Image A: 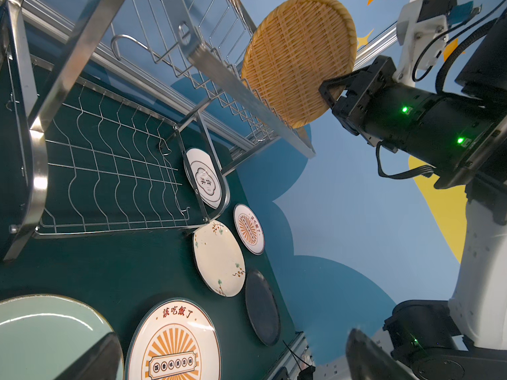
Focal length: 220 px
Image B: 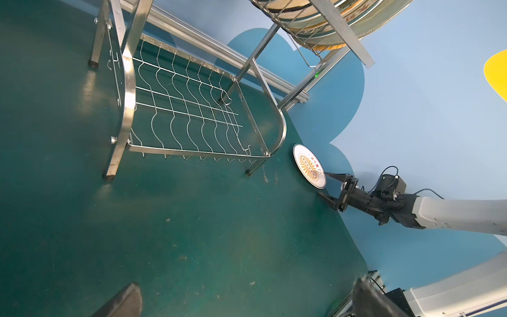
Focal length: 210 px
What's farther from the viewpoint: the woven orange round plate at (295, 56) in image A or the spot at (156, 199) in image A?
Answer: The spot at (156, 199) in image A, it's more distant.
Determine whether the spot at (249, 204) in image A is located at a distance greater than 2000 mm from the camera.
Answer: no
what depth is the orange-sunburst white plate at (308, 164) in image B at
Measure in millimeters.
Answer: Estimated at 751 mm.
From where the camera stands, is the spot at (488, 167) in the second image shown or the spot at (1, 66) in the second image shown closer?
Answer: The spot at (1, 66) in the second image shown sits closer.
